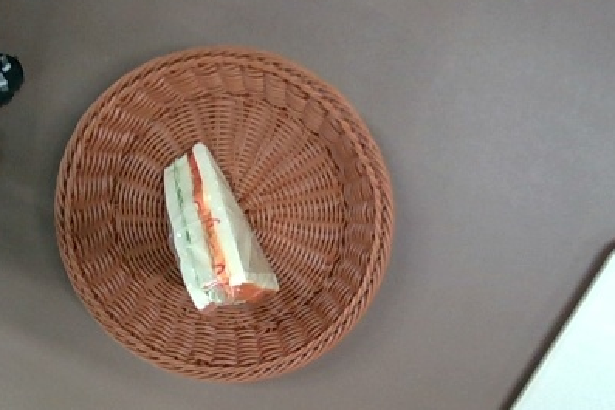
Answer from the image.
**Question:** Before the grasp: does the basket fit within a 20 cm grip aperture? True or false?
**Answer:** false

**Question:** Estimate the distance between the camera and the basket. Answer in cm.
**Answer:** about 53.0 cm

